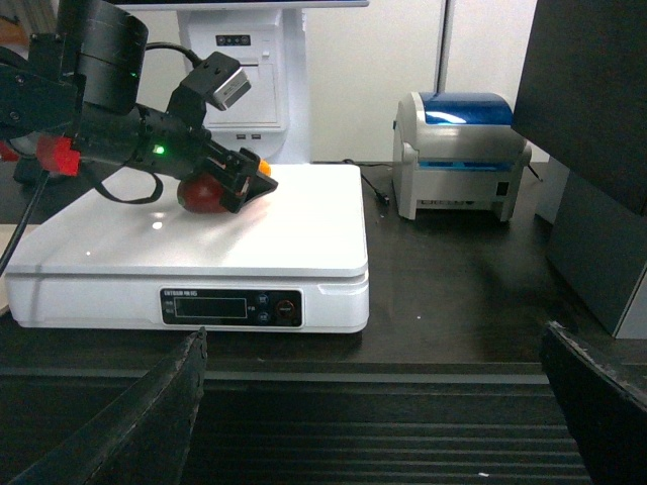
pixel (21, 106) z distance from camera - 24.9 cm
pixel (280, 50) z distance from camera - 57.3 cm
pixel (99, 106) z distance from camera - 28.9 cm
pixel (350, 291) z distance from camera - 38.0 cm
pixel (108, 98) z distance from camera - 29.1 cm
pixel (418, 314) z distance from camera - 44.6 cm
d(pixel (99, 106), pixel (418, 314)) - 34.9 cm
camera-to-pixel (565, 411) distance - 9.1 cm
